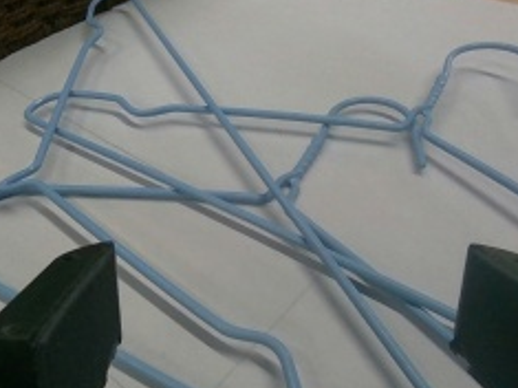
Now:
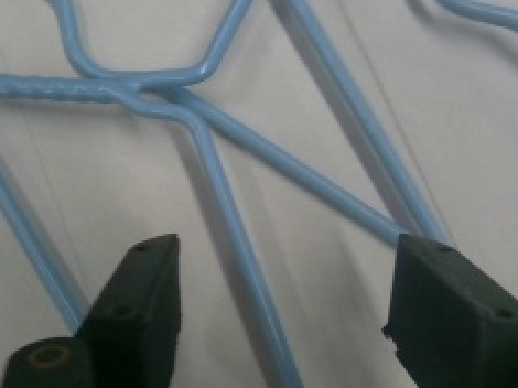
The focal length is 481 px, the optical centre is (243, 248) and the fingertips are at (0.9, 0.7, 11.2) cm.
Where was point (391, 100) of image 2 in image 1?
[135, 155]
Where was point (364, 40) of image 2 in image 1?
[113, 142]
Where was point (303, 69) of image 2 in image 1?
[88, 161]
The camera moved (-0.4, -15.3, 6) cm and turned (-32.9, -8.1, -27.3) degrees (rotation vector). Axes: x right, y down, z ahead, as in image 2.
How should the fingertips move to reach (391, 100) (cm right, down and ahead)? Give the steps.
In image 1: (135, 155)
Lens distortion: small
Without the rotation = (135, 155) rotated by (32.9, 8.1, 27.3) degrees = (333, -240)
Disparity in y = -240 - 100 = -340 px
Pixels from centre = -240 - 248 = -488 px
Depth = (focal length × move down - pixels from centre × move ahead) / disparity = (481 × (-15.3) - (-488) × 6) / (-340) = (-7359.3 - (-2928)) / (-340) = -4431.3 / (-340) = 13.0 cm
Right of the camera = (x - centre x) × depth / focal length = (391 - 243) × 13.0 / 481 = 4.0 cm
Down from the camera = (y - centre y) × depth / focal length = (100 - 248) × 13.0 / 481 = -4.0 cm
From the fingertips = (right, down, depth) - fingertips = (4.0, -4.0, 13.0) - (0.9, 0.7, 11.2) = (3.1, -4.7, 1.8) cm
Between the fingers? no
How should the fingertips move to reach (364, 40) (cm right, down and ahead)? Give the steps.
In image 1: (113, 142)
Lens distortion: small
Without the rotation = (113, 142) rotated by (32.9, 8.1, 27.3) degrees = (315, -278)
Disparity in y = -278 - 40 = -318 px
Pixels from centre = -278 - 248 = -526 px
Depth = (focal length × move down - pixels from centre × move ahead) / disparity = (481 × (-15.3) - (-526) × 6) / (-318) = (-7359.3 - (-3156)) / (-318) = -4203.3 / (-318) = 13.2 cm
Right of the camera = (x - centre x) × depth / focal length = (364 - 243) × 13.2 / 481 = 3.3 cm
Down from the camera = (y - centre y) × depth / focal length = (40 - 248) × 13.2 / 481 = -5.7 cm
From the fingertips = (right, down, depth) - fingertips = (3.3, -5.7, 13.2) - (0.9, 0.7, 11.2) = (2.4, -6.4, 2.0) cm
Between the fingers? no
